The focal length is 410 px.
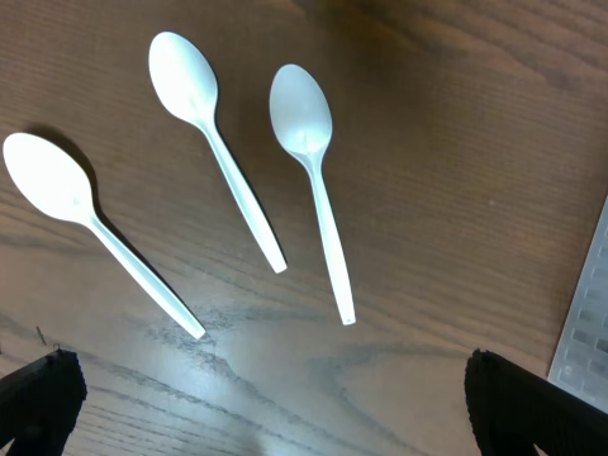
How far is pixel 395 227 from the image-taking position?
270 millimetres

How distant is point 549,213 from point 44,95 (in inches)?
13.09

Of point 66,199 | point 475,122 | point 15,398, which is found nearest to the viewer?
point 15,398

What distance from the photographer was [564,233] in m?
0.280

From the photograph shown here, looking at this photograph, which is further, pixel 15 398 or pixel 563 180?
pixel 563 180

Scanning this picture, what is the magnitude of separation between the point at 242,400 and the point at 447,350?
13.8 centimetres

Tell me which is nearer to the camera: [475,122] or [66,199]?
[66,199]

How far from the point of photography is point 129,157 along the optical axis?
25.3cm

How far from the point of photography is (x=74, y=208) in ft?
0.809

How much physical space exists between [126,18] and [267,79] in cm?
9.8

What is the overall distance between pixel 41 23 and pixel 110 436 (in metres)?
0.271

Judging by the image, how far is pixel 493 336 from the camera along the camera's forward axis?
0.913 ft

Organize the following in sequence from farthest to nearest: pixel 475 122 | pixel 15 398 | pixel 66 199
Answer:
pixel 475 122 → pixel 66 199 → pixel 15 398

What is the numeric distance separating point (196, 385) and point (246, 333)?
0.155ft

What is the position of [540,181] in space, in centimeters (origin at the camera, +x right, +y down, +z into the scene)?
(15.1, -3.0, 27.7)

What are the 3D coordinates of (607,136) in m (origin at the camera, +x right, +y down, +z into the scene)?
(0.194, -0.059, 0.280)

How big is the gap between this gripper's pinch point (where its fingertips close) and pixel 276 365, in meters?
0.181

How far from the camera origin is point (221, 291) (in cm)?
26.2

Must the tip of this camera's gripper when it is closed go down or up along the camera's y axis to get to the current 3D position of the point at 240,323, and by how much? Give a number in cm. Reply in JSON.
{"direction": "down", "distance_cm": 2.8}

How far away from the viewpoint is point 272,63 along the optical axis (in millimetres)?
259

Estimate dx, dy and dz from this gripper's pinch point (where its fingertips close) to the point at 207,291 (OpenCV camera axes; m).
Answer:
(-0.054, 0.007, 0.166)

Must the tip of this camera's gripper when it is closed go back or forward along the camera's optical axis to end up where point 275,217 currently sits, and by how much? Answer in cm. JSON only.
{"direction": "forward", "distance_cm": 16.8}

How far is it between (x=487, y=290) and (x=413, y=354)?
6.3cm

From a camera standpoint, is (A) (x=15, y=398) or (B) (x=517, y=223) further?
(B) (x=517, y=223)

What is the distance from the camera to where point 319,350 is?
0.269 meters

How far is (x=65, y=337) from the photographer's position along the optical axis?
0.832ft

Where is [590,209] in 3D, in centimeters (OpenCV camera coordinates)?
(18.5, -1.2, 28.1)
